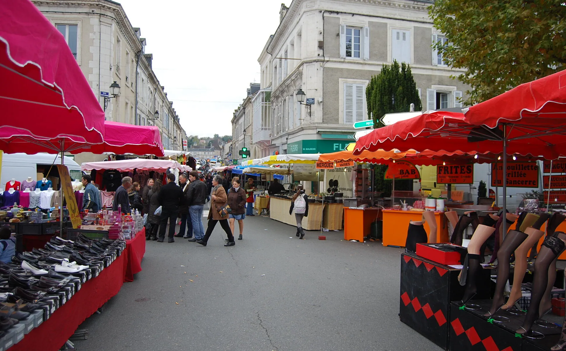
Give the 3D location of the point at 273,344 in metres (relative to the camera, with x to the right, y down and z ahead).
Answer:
(-0.10, 1.78, 4.02)

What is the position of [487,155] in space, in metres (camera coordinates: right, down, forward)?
(4.76, -0.47, 8.86)

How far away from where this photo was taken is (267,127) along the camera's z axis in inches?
1278

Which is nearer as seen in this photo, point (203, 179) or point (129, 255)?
point (129, 255)

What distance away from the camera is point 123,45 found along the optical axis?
23.8m

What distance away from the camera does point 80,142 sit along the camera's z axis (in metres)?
6.16

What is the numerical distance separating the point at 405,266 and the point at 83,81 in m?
3.85

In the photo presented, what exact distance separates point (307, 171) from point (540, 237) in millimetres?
12061

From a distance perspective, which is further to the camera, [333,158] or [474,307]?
[333,158]

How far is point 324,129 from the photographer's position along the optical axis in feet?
72.4

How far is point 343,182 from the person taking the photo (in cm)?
1798

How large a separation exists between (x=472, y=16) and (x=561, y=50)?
2.01 metres

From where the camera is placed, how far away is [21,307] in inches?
112

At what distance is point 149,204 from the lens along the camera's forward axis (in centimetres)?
1070

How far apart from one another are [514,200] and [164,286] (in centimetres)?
1712

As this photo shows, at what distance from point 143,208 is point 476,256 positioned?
971cm

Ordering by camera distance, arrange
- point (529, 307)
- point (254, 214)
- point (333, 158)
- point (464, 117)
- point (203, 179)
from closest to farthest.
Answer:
point (529, 307)
point (464, 117)
point (333, 158)
point (254, 214)
point (203, 179)

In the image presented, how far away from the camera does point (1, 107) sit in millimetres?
3639

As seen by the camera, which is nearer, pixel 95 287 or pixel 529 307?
pixel 529 307

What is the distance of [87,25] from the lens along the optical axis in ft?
66.9

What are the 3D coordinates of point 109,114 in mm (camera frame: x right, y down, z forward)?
(-9642, -3387, 21172)

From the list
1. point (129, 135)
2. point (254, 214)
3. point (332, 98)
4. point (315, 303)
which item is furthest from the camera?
point (332, 98)

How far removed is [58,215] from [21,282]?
14.3 feet
